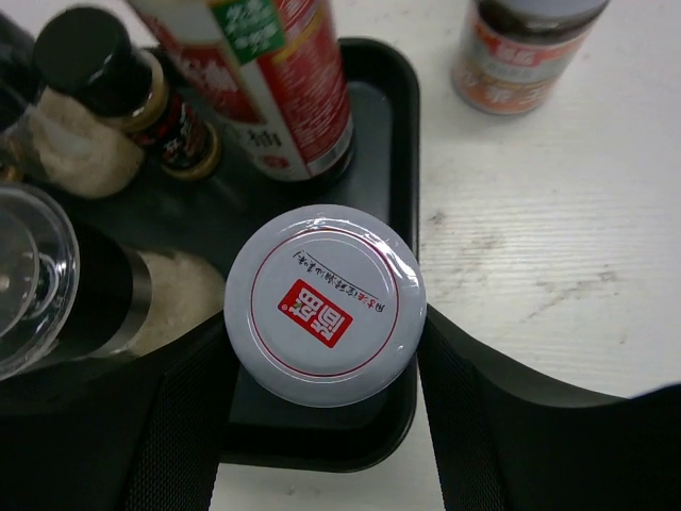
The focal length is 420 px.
Please tell me the depth of the surface at (475, 477) as seen from the camera.

8.3 centimeters.

Not the pixel distance, the real one: how far is the surface at (645, 118) from the surface at (475, 477)?

About 25.4 centimeters, straight-line.

For the surface at (494, 482) and the surface at (645, 118), which is farther from the camera?

It's the surface at (645, 118).

Is the surface at (78, 97) nearer to the point the photo was taken from than the surface at (644, 305)?

Yes

Where along the depth axis is the surface at (353, 143), counting from the camera?

It's roughly 25.7 centimeters from the lens.

Estimate the camera's range to the surface at (6, 240).

It's 12.1 centimeters away.

